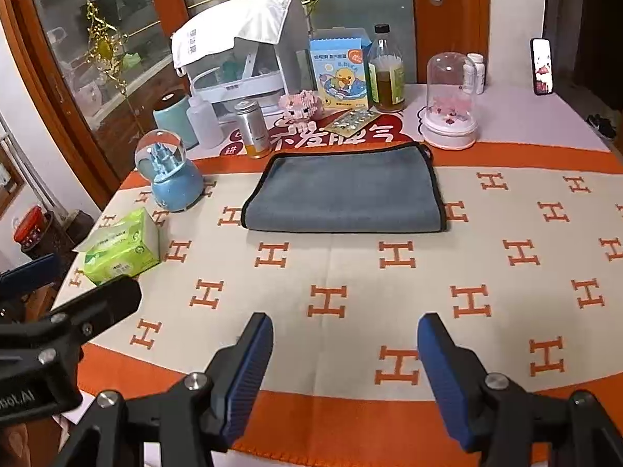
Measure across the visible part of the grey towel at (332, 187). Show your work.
Real size ≈ 29.5 cm
Endpoints: (256, 187), (437, 187)
Size in the image = 437 - 256 = 181 px
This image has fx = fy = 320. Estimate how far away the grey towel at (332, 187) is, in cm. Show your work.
Depth = focal length · real size / size in the image = 320 · 29.5 / 181 = 52.2 cm
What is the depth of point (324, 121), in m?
0.675
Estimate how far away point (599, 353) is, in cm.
27.3
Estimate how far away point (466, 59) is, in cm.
45.3
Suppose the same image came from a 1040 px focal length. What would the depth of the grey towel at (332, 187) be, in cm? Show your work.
Depth = focal length · real size / size in the image = 1040 · 29.5 / 181 = 169.5 cm
